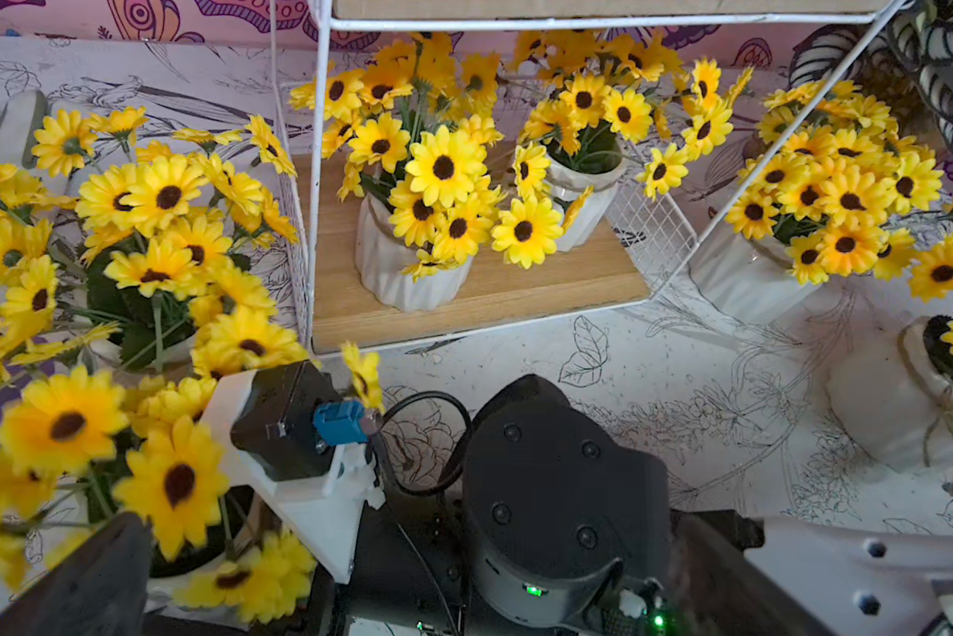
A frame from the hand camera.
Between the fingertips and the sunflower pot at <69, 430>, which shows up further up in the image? The sunflower pot at <69, 430>.
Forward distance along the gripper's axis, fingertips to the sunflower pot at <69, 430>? 7.4 cm.
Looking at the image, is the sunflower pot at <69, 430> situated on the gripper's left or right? Left.
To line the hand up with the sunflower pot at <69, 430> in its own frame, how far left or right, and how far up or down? Left by 11.9 cm; down by 4.7 cm.
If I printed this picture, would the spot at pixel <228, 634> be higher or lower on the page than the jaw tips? Lower.
